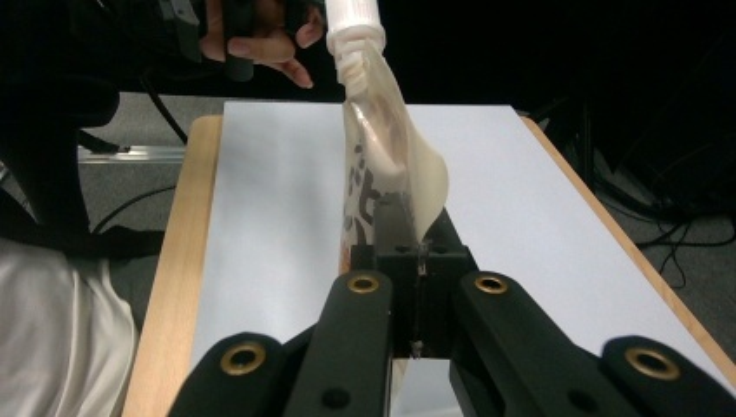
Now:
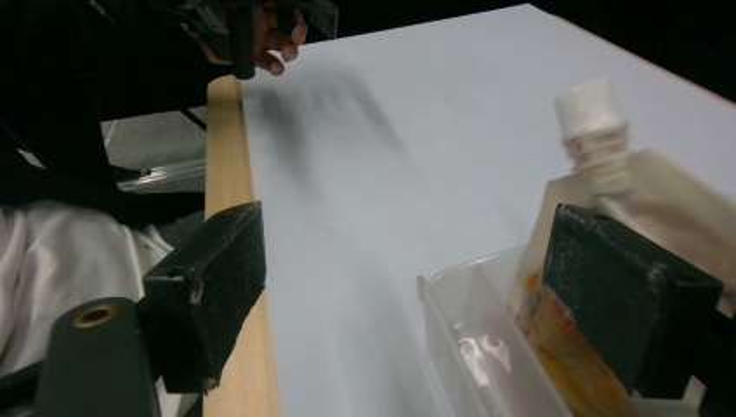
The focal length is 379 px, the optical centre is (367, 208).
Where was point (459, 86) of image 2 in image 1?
hidden
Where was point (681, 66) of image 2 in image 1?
[652, 161]
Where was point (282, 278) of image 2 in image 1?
hidden
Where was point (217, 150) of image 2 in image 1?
[183, 206]
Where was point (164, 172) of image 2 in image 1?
[142, 153]
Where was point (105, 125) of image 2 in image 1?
hidden
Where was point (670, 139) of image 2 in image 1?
[583, 296]
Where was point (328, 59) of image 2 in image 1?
[311, 126]
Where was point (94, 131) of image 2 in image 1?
[68, 153]
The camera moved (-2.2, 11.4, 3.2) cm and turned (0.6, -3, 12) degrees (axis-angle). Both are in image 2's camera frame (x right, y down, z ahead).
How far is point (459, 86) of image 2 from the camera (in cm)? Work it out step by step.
Match in image 1: hidden, so can't triangulate
Estimated depth ~ 46.5 cm
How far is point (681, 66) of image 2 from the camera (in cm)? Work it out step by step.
Match in image 1: (652, 161)
Lens distortion: small
Corrected for the turn = (652, 161) rotated by (-0.6, 3, -12) degrees = (667, 101)
Parallax in y = 101 - 66 = 35 px
Pixels from centre = 101 - 208 = -107 px
Depth = (focal length * move down - pixels from centre * move ahead) / parallax = (379 * 11.4 - (-107) * 3.2) / 35 = (4320.6 - (-342.4)) / 35 = 4663 / 35 = 133.2 cm
